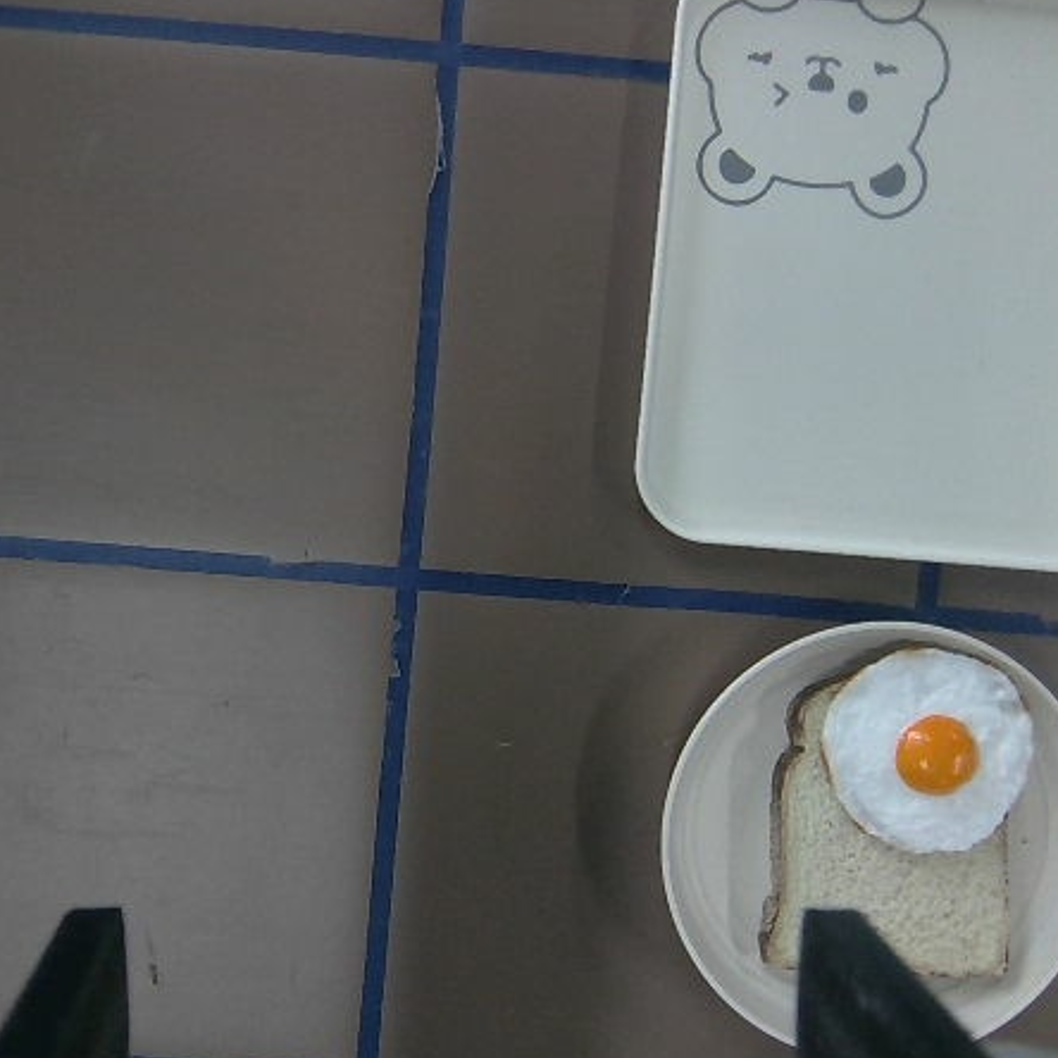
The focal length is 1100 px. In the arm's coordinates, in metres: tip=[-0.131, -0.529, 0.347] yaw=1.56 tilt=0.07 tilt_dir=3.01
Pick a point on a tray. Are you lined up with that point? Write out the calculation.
Tray: pixel (882, 370)
Where the gripper would land: (390, 638)
Offset right in the picture ≈ 0.226 m
Offset up in the picture ≈ 0.121 m
Picture right, in the arm's axes = (cos(yaw), sin(yaw)) = (cos(1.56), sin(1.56)) = (0.011, 1.000)
Picture up, in the arm's axes = (-sin(yaw), cos(yaw)) = (-1.000, 0.011)
Move = offset right × picture right + offset up × picture up = 0.226 × (0.011, 1.000) + 0.121 × (-1.000, 0.011) = (-0.119, 0.227) m
New position = tip + move = (-0.131, -0.529) + (-0.119, 0.227) = (-0.250, -0.302) m
Distance to move = √((-0.119)² + 0.227²) = 0.256 m
Lined up (within 0.02 m)? 0.256 ≥ 0.02, so no
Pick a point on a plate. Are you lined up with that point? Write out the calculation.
Plate: pixel (713, 844)
Where the gripper would land: (390, 638)
Offset right in the picture ≈ 0.147 m
Offset up in the picture ≈ -0.094 m
Picture right, in the arm's axes = (cos(yaw), sin(yaw)) = (cos(1.56), sin(1.56)) = (0.011, 1.000)
Picture up, in the arm's axes = (-sin(yaw), cos(yaw)) = (-1.000, 0.011)
Move = offset right × picture right + offset up × picture up = 0.147 × (0.011, 1.000) + (-0.094) × (-1.000, 0.011) = (0.096, 0.146) m
New position = tip + move = (-0.131, -0.529) + (0.096, 0.146) = (-0.035, -0.383) m
Distance to move = √(0.096² + 0.146²) = 0.175 m
Lined up (within 0.02 m)? 0.175 ≥ 0.02, so no
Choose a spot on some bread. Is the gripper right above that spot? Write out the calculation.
Bread: pixel (937, 906)
Where the gripper would land: (390, 638)
Offset right in the picture ≈ 0.244 m
Offset up in the picture ≈ -0.120 m
Picture right, in the arm's axes = (cos(yaw), sin(yaw)) = (cos(1.56), sin(1.56)) = (0.011, 1.000)
Picture up, in the arm's axes = (-sin(yaw), cos(yaw)) = (-1.000, 0.011)
Move = offset right × picture right + offset up × picture up = 0.244 × (0.011, 1.000) + (-0.120) × (-1.000, 0.011) = (0.123, 0.243) m
New position = tip + move = (-0.131, -0.529) + (0.123, 0.243) = (-0.008, -0.286) m
Distance to move = √(0.123² + 0.243²) = 0.272 m
Lined up (within 0.02 m)? 0.272 ≥ 0.02, so no
